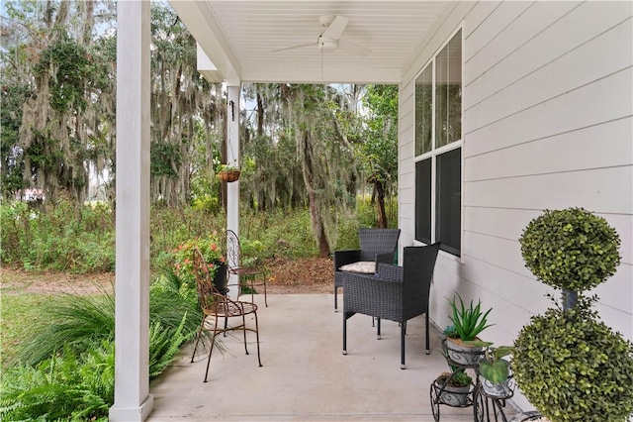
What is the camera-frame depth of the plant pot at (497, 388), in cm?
160.6
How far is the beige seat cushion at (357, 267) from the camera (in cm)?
364.5
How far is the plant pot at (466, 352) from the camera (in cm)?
177.8
